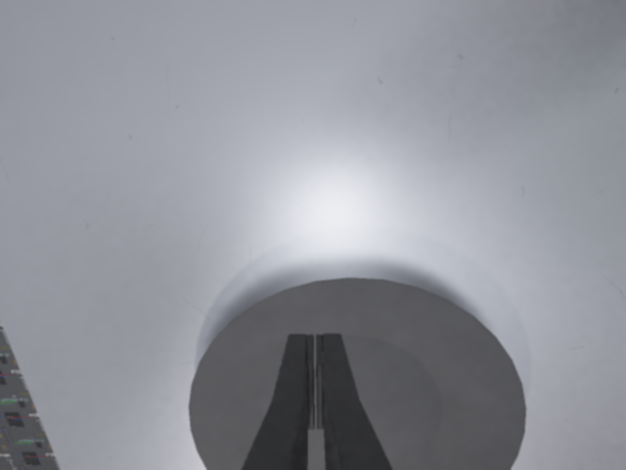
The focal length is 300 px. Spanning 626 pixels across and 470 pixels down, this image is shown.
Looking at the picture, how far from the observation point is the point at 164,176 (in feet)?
0.70

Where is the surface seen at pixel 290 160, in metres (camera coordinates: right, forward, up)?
(-0.016, 0.206, 0.051)

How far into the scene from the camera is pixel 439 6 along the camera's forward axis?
0.18 meters

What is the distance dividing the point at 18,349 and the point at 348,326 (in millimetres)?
285

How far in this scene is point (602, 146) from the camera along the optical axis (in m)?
0.19

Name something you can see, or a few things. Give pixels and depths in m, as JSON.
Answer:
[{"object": "plate", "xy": [399, 367], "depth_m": 0.241}]

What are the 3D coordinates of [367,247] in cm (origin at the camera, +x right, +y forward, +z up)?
(4.0, 21.9, -0.9)

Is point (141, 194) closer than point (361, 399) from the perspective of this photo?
Yes

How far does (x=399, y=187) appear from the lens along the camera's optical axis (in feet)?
0.68

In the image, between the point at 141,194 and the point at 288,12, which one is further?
the point at 141,194

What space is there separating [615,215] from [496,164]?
9.1 cm

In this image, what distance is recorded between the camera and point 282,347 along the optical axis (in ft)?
0.78

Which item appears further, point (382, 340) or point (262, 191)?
point (382, 340)

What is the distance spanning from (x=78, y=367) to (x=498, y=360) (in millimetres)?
342

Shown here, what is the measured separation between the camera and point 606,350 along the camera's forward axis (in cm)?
23.2

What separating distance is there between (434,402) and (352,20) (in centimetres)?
28.7

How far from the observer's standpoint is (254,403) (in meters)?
0.26

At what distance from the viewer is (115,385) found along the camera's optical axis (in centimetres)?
26.5
